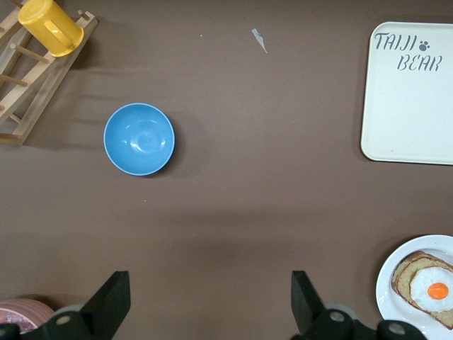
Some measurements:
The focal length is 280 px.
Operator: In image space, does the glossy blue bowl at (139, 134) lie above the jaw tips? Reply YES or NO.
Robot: YES
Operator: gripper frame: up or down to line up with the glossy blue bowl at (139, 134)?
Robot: up
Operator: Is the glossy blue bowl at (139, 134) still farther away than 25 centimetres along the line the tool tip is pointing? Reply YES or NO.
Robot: YES
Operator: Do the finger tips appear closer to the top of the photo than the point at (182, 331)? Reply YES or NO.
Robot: YES
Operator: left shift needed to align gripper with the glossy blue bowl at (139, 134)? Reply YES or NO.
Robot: YES
